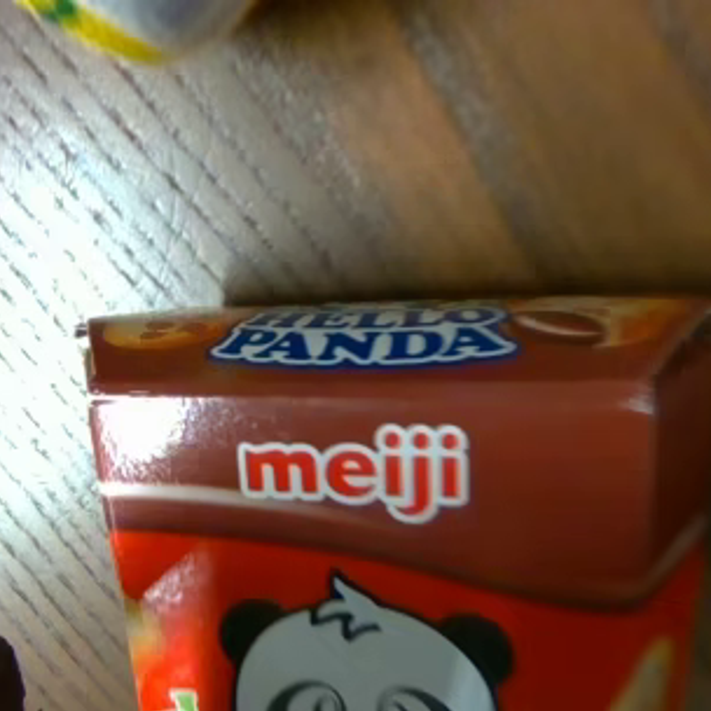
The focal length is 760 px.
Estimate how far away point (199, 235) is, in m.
0.115
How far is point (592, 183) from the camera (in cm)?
10.5
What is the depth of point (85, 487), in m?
0.132
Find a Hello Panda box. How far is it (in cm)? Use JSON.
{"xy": [403, 475], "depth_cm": 7.5}
